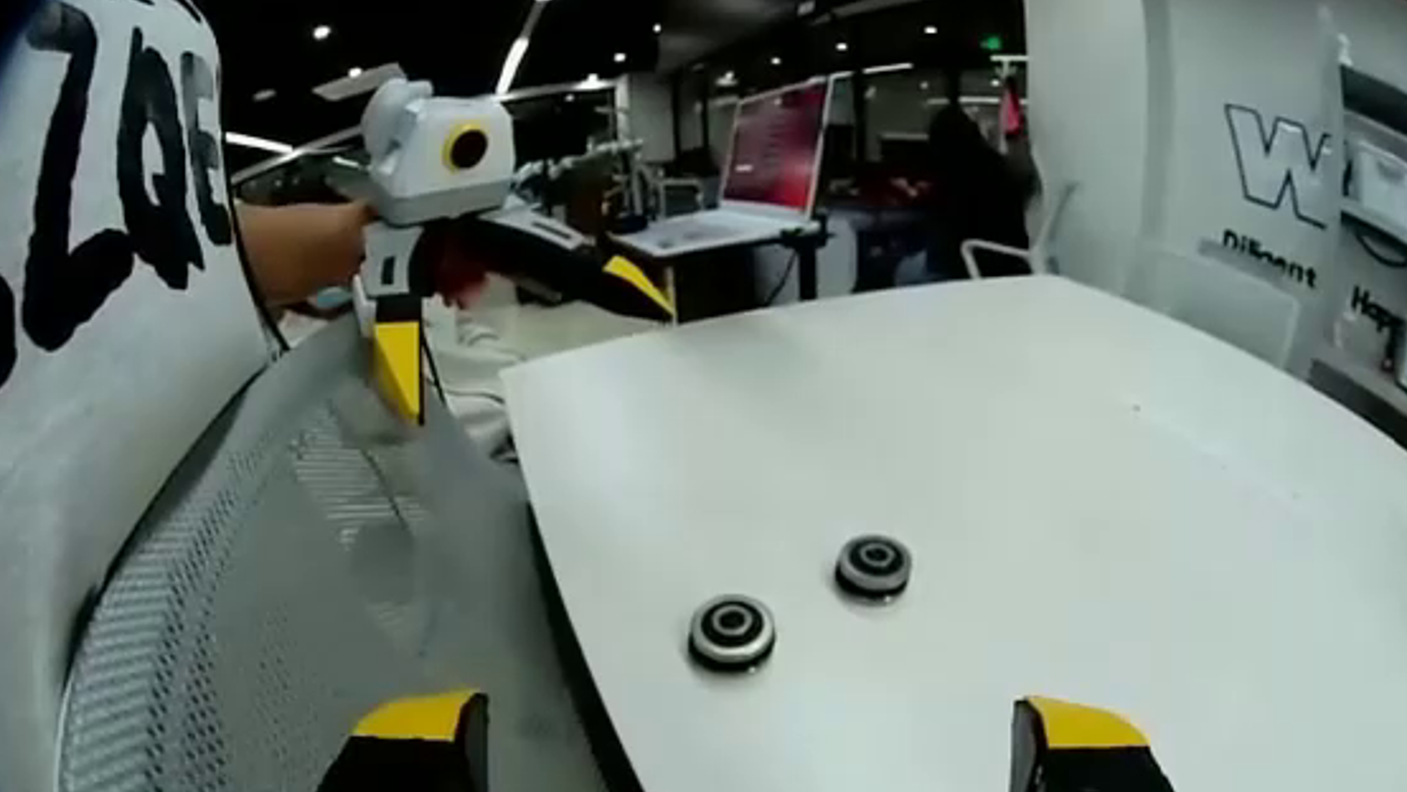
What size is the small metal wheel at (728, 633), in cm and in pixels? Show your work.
Physical size ≈ 4.1 cm
Opposite edges: (689, 633), (773, 633)
Size in the image = 773 − 689 = 84 px
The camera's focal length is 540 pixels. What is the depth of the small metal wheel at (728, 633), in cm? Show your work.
Distance = focal length × physical size ÷ size in the image = 540 × 4.1 ÷ 84 = 26.4 cm
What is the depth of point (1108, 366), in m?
0.60
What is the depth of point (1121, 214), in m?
1.73
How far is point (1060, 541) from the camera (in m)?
0.32
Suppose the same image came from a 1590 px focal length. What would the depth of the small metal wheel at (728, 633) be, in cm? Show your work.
Distance = focal length × physical size ÷ size in the image = 1590 × 4.1 ÷ 84 = 77.6 cm
